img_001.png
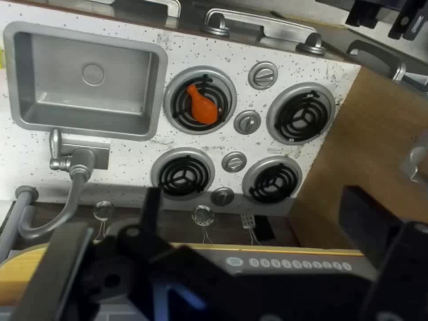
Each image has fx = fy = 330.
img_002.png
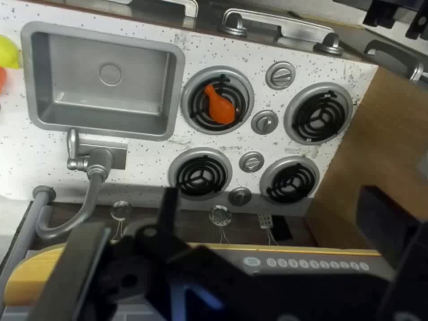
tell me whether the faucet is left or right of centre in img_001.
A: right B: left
B
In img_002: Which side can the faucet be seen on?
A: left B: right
A
